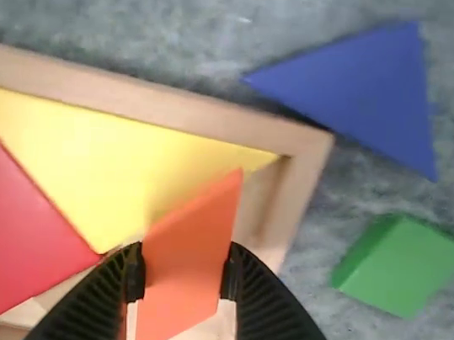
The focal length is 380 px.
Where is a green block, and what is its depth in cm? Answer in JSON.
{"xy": [399, 263], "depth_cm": 14.0}
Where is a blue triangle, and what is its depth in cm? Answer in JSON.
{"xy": [365, 82], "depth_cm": 11.4}
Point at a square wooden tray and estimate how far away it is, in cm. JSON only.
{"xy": [180, 108], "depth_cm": 11.7}
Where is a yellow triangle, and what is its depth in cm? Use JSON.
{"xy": [113, 158], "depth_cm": 12.4}
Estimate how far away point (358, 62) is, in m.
0.11
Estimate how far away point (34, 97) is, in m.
0.12
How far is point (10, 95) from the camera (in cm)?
11.5
